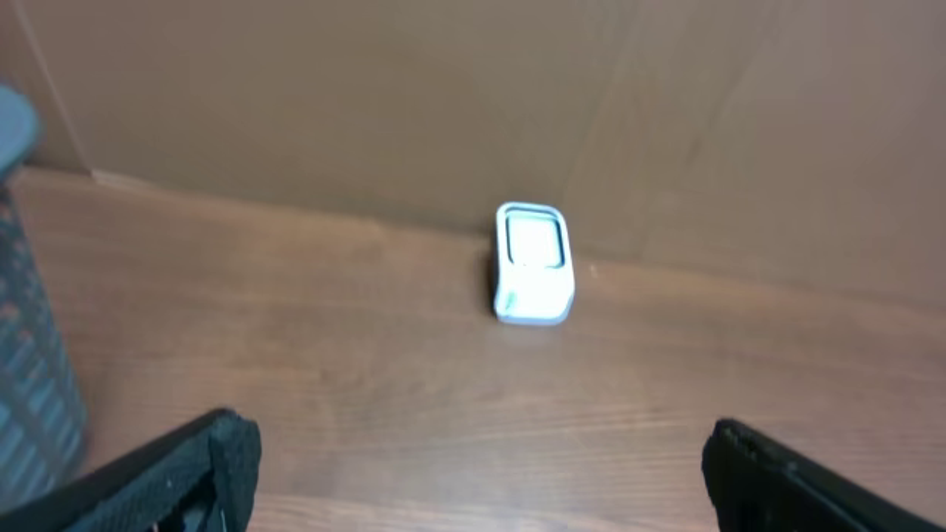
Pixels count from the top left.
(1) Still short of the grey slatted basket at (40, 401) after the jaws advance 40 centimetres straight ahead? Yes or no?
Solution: No.
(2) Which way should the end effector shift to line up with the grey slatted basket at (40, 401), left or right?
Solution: My answer: left.
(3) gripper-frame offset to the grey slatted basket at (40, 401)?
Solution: The gripper should go 27.2 centimetres to the left, 13.5 centimetres down and 15.9 centimetres forward.
